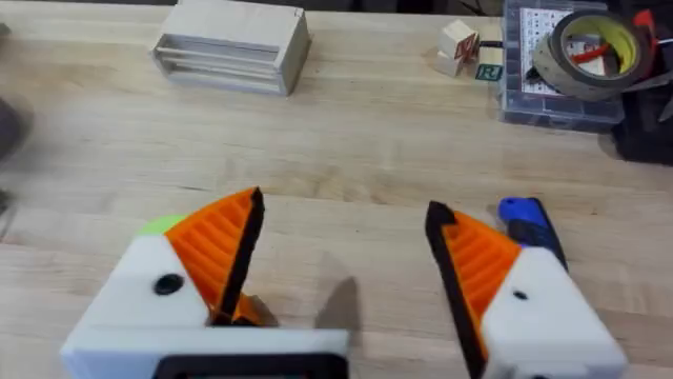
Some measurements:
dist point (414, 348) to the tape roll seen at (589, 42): 42 centimeters
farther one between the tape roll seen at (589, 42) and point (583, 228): the tape roll seen at (589, 42)
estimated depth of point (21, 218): 46 centimeters
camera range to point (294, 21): 51 centimeters
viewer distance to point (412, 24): 56 centimeters
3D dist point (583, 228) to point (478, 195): 11 centimeters
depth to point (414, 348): 37 centimeters
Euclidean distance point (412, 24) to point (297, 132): 24 centimeters
